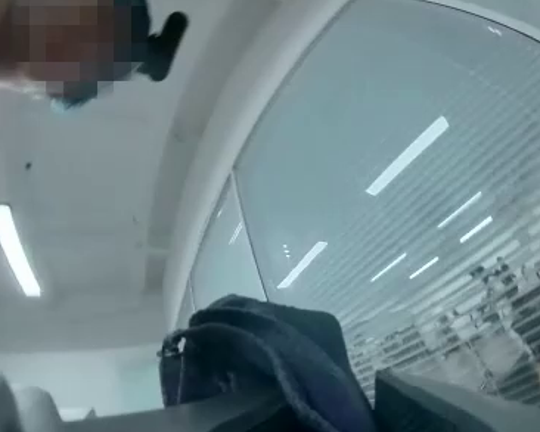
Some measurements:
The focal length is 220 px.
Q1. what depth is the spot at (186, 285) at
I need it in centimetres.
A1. 195.7 centimetres

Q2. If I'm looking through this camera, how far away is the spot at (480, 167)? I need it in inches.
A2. 11.3 inches

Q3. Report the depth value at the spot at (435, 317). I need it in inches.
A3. 12.0 inches

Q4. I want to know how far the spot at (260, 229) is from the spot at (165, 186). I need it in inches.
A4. 71.4 inches

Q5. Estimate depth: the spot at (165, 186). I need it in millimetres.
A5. 2383 millimetres

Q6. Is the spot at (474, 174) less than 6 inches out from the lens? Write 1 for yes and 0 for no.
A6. 0

